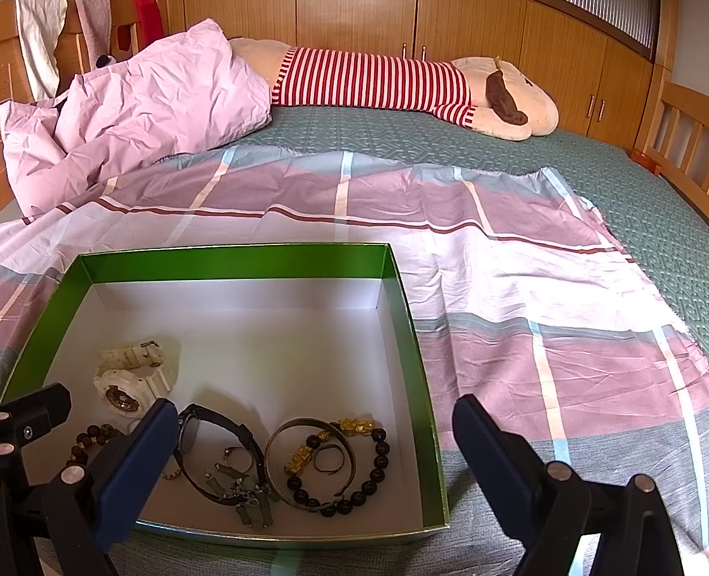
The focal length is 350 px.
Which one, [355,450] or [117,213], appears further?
[117,213]

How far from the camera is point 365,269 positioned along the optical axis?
0.28 metres

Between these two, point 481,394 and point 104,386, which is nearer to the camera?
point 104,386

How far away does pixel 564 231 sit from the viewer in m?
0.46

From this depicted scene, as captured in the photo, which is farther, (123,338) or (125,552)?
(123,338)

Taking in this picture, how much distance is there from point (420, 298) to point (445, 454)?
15.3cm

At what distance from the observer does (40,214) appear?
1.238 feet

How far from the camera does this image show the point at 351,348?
0.28 metres

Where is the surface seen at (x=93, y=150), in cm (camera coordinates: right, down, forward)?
(-42.5, -24.0, 42.7)

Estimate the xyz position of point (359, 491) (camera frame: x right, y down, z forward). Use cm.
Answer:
(0.6, 12.8, 19.4)

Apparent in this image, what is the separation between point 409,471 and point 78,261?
1.030ft

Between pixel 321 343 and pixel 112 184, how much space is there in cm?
45.5

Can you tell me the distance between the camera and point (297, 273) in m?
0.28

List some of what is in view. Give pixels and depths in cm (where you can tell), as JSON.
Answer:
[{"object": "green bedspread", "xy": [691, 218]}, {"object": "white watch", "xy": [131, 377], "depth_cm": 20.0}, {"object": "crumpled pink duvet", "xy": [142, 105], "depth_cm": 48.0}, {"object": "striped plush toy", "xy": [408, 82], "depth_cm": 82.1}]

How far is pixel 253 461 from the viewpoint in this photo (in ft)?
0.68

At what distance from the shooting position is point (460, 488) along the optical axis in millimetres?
197

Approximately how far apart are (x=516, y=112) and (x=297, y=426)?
910 millimetres

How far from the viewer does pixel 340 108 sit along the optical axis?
0.85 meters
